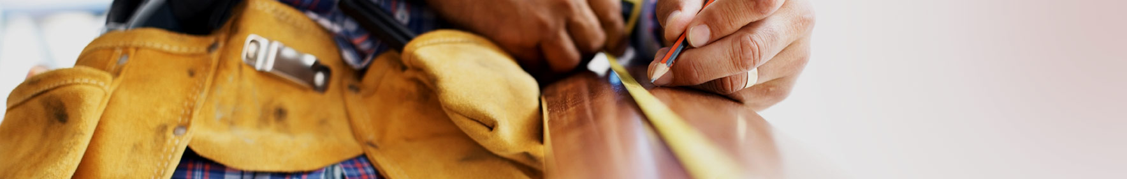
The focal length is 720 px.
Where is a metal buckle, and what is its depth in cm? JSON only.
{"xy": [285, 62], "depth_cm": 47.3}
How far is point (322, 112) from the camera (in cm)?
48.6
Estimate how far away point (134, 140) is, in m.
0.408
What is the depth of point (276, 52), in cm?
46.7
